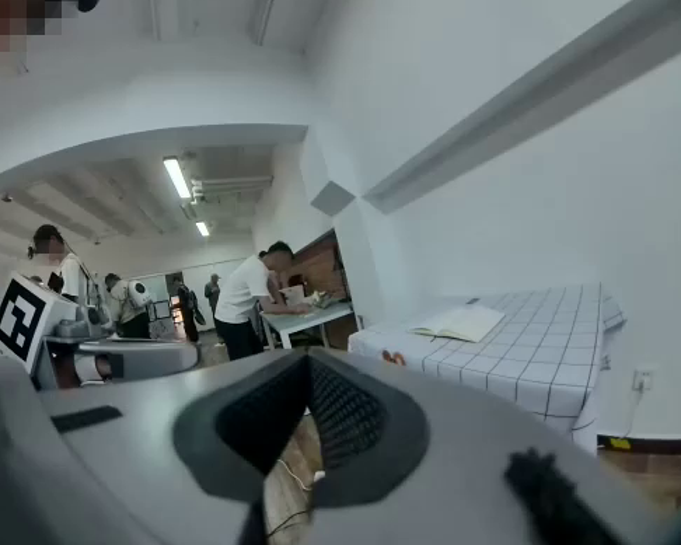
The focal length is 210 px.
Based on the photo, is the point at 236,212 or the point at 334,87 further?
the point at 236,212

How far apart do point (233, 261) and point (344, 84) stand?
5.336 metres

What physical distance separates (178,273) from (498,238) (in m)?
6.361

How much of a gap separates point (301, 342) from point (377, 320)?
2.137m

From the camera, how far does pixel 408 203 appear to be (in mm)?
1229

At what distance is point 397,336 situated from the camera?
0.785 meters

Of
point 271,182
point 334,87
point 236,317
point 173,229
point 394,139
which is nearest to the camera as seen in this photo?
point 394,139

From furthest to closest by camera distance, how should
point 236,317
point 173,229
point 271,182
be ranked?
1. point 173,229
2. point 271,182
3. point 236,317

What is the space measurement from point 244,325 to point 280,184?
7.205ft

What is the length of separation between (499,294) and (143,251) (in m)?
7.006

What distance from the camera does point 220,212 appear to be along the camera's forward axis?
14.210ft

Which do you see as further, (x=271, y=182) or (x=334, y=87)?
(x=271, y=182)

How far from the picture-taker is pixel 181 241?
15.817 ft

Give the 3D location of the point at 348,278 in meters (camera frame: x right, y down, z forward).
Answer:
(0.061, 0.045, 1.684)

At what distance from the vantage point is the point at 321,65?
48.37 inches

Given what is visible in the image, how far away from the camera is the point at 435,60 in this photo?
0.616 metres

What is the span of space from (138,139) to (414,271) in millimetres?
2056

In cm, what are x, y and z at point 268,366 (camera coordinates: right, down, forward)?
(-3.4, 4.6, 9.6)

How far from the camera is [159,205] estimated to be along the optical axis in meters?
3.576

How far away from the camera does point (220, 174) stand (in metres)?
3.090

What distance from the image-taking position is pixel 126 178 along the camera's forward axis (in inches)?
92.62

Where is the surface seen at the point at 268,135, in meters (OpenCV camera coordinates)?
(-0.536, -1.048, 1.345)

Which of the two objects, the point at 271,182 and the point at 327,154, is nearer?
the point at 327,154
